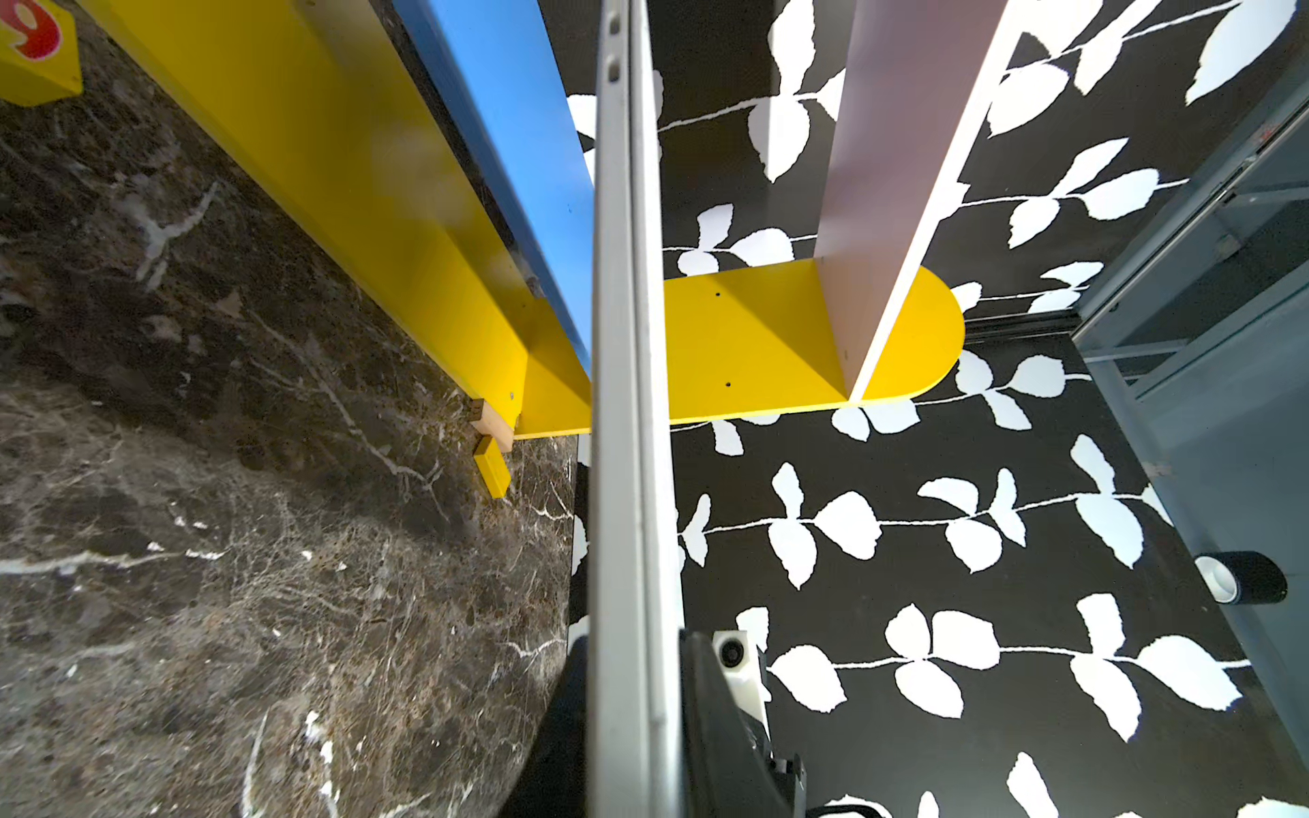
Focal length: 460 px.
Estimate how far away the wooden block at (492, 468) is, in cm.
49.1
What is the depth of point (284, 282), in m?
0.280
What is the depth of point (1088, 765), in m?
0.602
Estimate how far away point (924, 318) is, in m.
0.529
